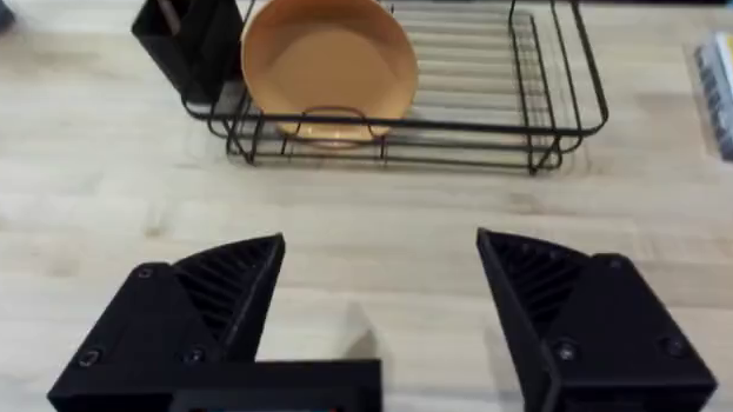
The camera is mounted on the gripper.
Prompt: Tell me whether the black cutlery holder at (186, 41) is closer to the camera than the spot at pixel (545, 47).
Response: Yes.

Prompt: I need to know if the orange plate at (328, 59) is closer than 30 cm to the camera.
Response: No.

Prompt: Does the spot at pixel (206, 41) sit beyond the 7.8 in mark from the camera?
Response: Yes.

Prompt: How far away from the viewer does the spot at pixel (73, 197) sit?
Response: The spot at pixel (73, 197) sits about 48.4 cm away.

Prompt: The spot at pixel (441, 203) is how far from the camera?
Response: I'd estimate 46.2 cm.

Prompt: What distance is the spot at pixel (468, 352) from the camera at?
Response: 38.9 cm from the camera.

